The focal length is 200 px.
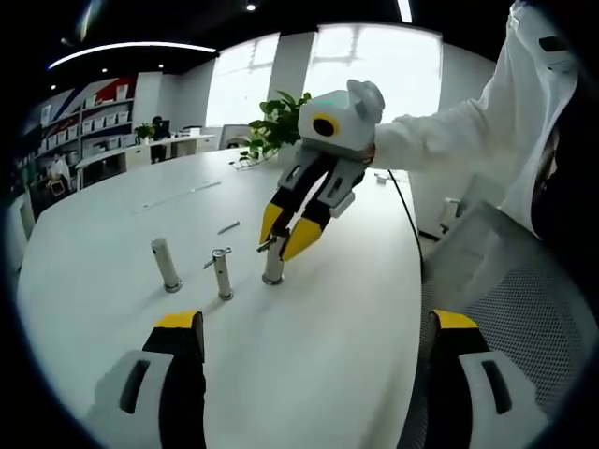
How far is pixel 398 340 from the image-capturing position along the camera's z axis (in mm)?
183

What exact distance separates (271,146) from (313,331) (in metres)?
0.737

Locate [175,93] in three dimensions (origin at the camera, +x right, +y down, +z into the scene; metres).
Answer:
(-3.733, -3.692, 3.454)

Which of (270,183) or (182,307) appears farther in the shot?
(270,183)

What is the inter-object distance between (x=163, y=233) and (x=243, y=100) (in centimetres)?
358.8

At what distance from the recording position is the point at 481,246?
0.216 m

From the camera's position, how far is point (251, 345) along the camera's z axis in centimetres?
16.0

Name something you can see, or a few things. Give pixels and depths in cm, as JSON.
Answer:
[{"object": "loose cotter pin", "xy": [226, 227], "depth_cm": 33.4}]

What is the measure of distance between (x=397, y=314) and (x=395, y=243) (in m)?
0.192

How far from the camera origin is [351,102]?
157mm

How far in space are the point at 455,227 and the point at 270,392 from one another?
14.12 inches

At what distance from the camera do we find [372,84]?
0.155m

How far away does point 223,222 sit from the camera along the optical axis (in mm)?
354

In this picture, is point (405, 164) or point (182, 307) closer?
point (182, 307)

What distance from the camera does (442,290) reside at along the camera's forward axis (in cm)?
24.9

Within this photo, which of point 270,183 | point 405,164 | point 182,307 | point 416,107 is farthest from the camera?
point 416,107

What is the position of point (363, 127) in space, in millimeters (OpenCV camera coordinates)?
(50, -98, 171)

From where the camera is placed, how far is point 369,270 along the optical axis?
0.961ft
